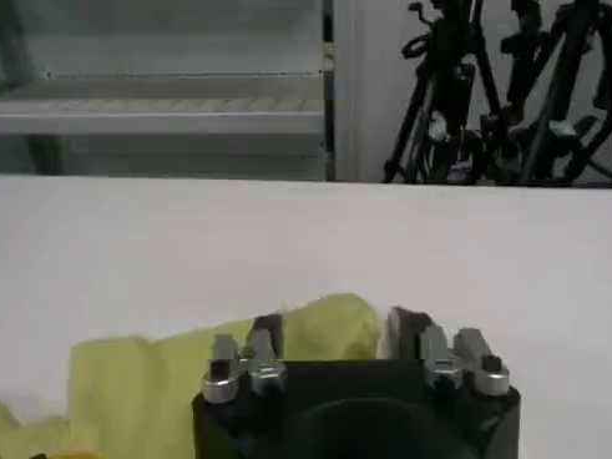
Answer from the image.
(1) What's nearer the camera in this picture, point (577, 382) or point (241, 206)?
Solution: point (577, 382)
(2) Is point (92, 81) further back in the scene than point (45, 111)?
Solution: yes
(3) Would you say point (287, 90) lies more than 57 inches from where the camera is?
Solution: no
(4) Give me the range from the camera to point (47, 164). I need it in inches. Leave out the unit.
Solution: 52
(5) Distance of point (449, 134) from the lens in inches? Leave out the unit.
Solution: 32
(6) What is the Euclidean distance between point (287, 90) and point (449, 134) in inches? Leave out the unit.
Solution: 15
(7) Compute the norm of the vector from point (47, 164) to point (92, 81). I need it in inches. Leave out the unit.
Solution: 13
